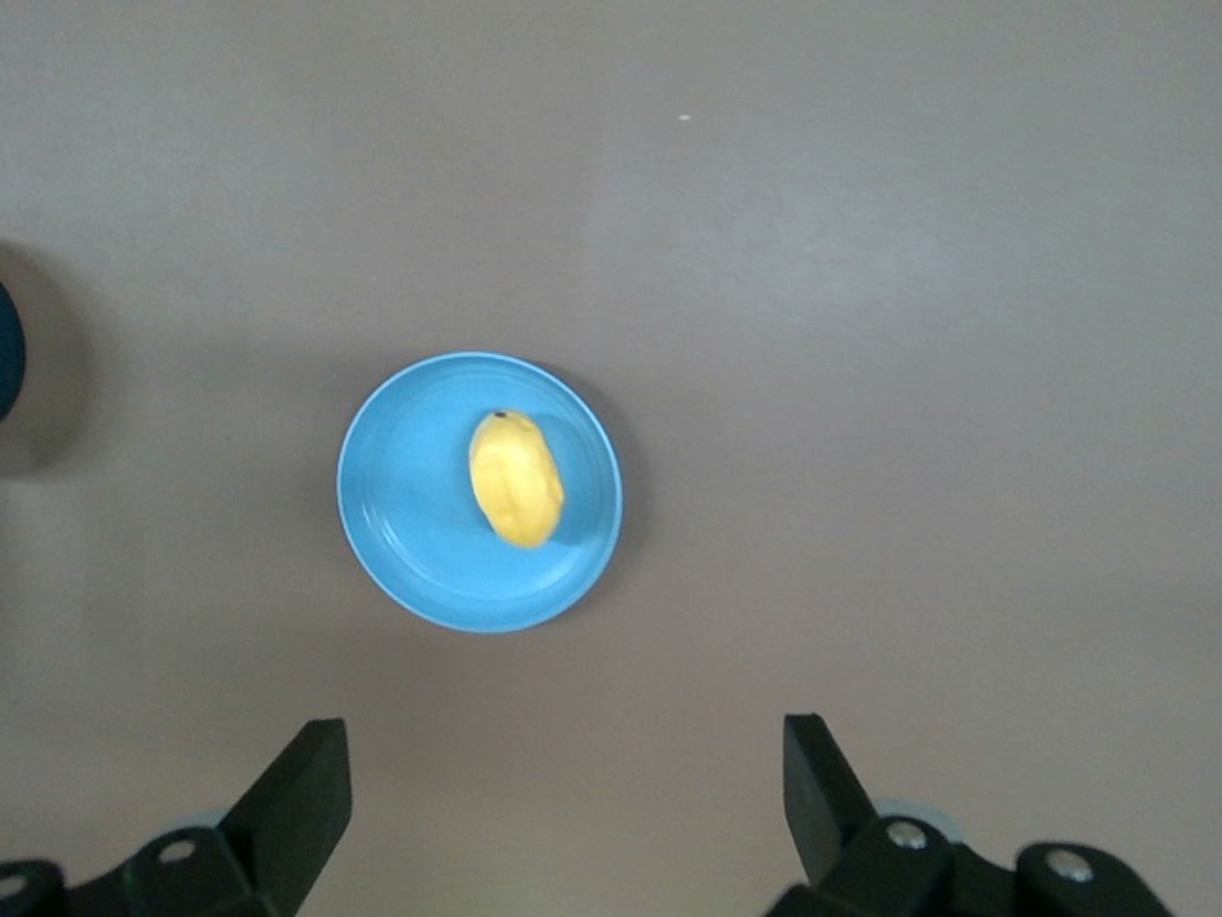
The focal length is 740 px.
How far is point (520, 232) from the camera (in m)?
0.492
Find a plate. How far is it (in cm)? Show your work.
Location: (422, 535)
Edges: (338, 491), (621, 491)
Size in pixels = 621 - 338 = 283 px
Actual size ≈ 19.8 cm
Depth = focal length × actual size / size in pixels = 740 × 19.8 / 283 = 51.8 cm
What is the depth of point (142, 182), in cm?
50.3
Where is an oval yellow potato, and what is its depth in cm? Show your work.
Location: (516, 478)
Edges: (492, 412), (536, 544)
Size in pixels = √((536 - 492)² + (544 - 412)²) = 139 px
Actual size ≈ 8.9 cm
Depth = focal length × actual size / size in pixels = 740 × 8.9 / 139 = 47.4 cm
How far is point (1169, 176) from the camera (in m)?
0.457
